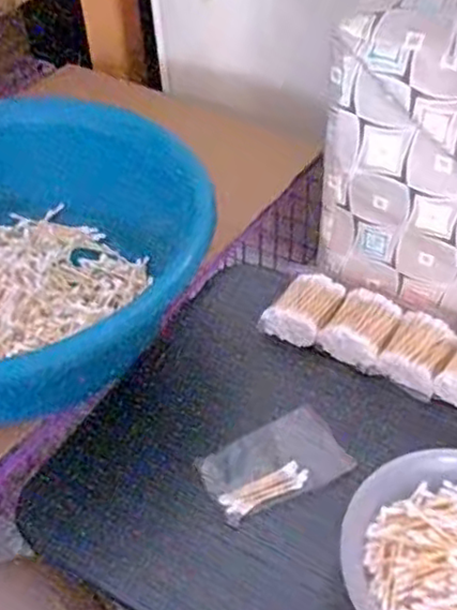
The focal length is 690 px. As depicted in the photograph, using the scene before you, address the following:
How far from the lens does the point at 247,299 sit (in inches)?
29.57

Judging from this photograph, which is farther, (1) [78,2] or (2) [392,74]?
(1) [78,2]

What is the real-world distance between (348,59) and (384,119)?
0.057 meters

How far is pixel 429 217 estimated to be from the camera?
0.625 metres

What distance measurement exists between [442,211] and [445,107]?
0.344ft

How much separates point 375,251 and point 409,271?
3.9 centimetres

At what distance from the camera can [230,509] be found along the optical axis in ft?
1.867

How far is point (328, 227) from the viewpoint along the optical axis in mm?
704

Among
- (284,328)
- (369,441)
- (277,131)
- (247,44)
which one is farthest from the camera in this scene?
(277,131)

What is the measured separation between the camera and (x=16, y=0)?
3.620ft

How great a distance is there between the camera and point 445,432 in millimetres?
625

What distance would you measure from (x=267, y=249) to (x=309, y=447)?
353 millimetres

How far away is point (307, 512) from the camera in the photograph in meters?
0.577

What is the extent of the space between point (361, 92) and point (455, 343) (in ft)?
0.830

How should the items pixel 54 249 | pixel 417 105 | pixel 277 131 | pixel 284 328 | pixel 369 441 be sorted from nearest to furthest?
pixel 417 105 → pixel 369 441 → pixel 284 328 → pixel 54 249 → pixel 277 131

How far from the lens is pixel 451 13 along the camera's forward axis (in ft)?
1.784

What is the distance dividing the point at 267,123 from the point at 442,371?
1.932ft

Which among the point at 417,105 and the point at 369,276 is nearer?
the point at 417,105

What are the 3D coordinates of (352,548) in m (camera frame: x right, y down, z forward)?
(0.091, 0.178, 0.498)

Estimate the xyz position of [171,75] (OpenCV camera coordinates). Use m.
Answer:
(-0.085, -0.344, 1.055)

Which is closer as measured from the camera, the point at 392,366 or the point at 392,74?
the point at 392,74

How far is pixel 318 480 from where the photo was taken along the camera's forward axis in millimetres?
589

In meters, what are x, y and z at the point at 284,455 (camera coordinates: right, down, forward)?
(0.049, 0.133, 0.606)
